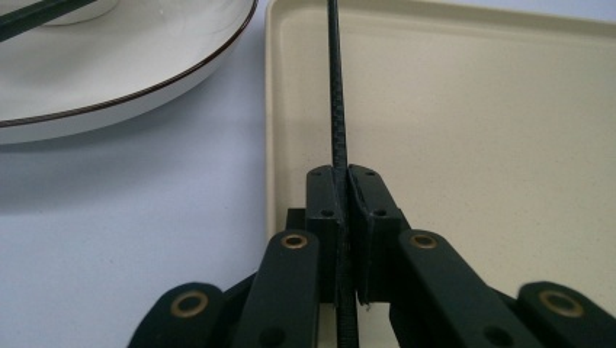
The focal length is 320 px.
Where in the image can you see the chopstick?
(334, 87)

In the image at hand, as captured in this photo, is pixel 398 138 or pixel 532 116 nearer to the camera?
pixel 398 138

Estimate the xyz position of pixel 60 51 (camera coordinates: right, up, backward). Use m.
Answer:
(-0.110, 0.055, -0.139)

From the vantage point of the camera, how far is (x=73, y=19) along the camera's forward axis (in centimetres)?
14.3

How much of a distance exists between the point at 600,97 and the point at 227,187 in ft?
0.744

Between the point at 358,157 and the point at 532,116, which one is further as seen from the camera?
the point at 532,116

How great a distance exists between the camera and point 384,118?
0.151 metres

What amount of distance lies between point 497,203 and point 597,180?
6.2 centimetres

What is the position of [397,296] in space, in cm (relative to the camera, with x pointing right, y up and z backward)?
(2.1, -2.9, -7.4)

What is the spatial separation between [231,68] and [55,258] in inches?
4.24

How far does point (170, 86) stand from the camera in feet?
0.339

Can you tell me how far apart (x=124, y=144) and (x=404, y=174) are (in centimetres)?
11.4

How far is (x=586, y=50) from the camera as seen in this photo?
22.4 cm

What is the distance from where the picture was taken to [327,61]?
0.171m

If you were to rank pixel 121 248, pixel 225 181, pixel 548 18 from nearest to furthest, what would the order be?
pixel 121 248 < pixel 225 181 < pixel 548 18

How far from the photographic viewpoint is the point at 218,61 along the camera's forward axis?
0.119 metres

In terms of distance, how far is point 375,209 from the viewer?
7.8 centimetres

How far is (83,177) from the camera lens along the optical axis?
113 mm
